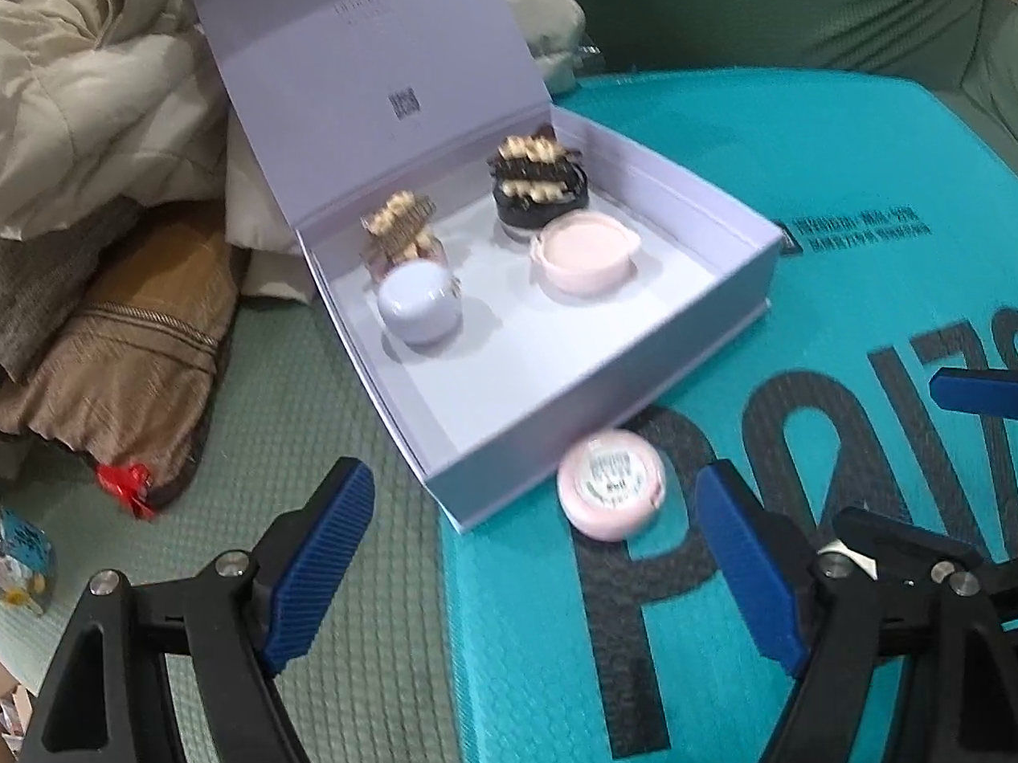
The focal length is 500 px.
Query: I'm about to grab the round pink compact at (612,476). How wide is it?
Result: 4.9 centimeters.
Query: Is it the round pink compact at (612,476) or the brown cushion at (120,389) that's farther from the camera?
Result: The brown cushion.
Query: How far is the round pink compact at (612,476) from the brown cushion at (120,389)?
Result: 31.8 centimeters.
